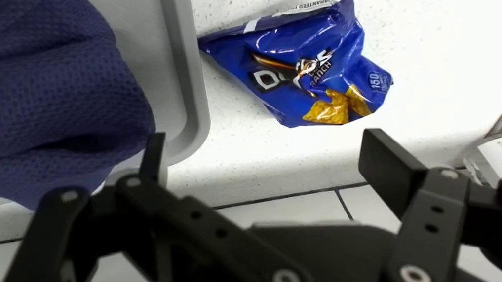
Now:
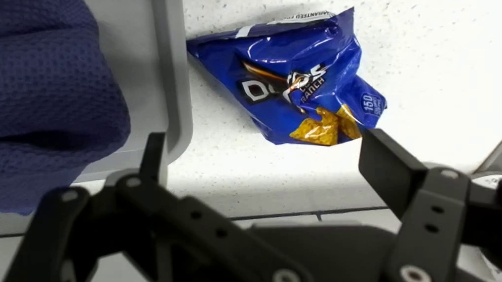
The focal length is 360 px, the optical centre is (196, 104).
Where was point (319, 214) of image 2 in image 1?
[337, 189]
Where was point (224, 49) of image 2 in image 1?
[234, 43]
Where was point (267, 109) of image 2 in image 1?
[279, 95]
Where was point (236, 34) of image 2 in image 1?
[244, 29]
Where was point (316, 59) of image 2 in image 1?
[321, 45]
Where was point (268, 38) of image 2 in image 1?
[275, 30]
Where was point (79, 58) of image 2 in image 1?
[104, 67]
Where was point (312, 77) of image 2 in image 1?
[319, 62]
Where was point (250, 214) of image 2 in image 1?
[271, 195]
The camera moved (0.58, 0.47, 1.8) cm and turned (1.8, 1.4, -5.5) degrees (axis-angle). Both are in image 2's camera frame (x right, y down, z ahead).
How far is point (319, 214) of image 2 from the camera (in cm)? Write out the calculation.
Same point in image 1: (337, 189)
Lens distortion: small
Without the rotation = (337, 189) rotated by (-1.8, -1.4, 5.5) degrees = (319, 213)
Shift in y = 213 − 214 = -1 px, too small to triangulate
Depth ≈ 46.7 cm
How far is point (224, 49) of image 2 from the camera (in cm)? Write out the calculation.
Same point in image 1: (234, 43)
Lens distortion: small
Without the rotation = (234, 43) rotated by (-1.8, -1.4, 5.5) degrees = (230, 58)
Shift in y = 58 − 49 = 9 px, too small to triangulate
Depth ≈ 25.1 cm
